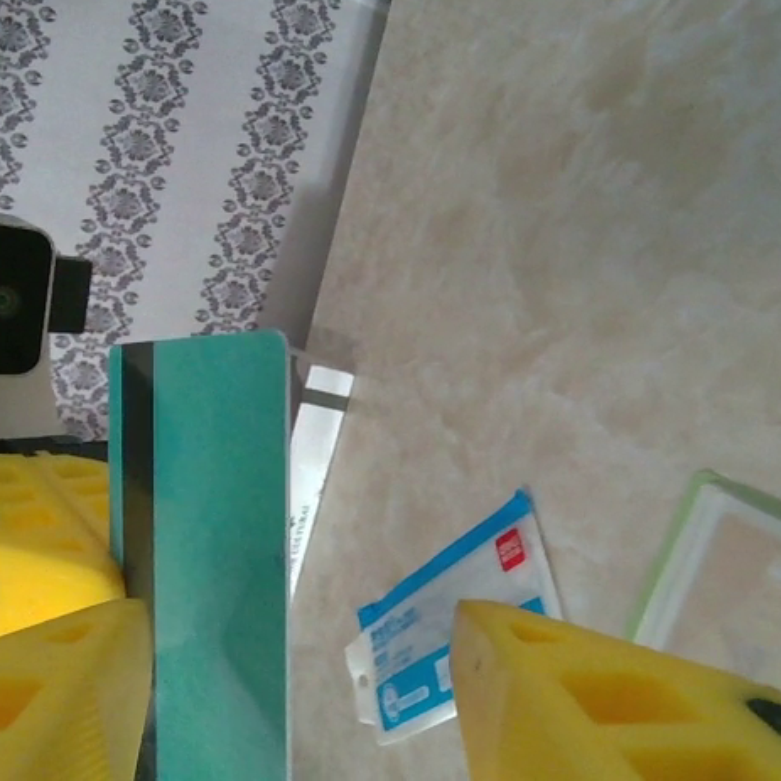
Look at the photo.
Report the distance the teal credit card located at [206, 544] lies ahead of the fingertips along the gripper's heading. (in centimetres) Something like 0.6 cm.
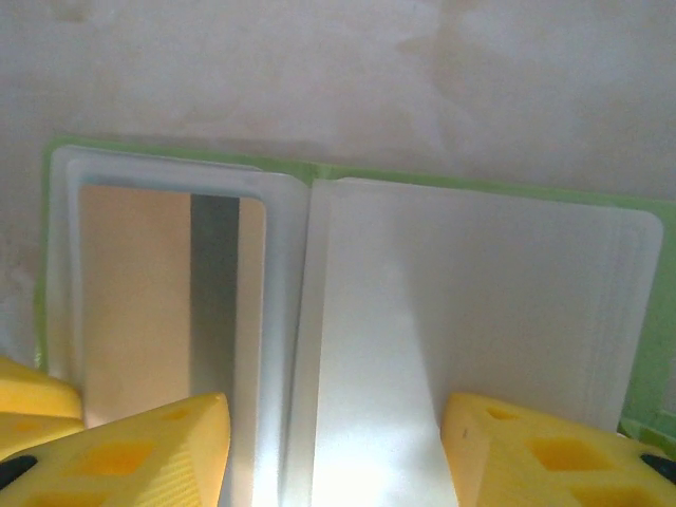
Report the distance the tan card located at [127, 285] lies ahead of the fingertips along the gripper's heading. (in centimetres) Something like 2.1 cm.
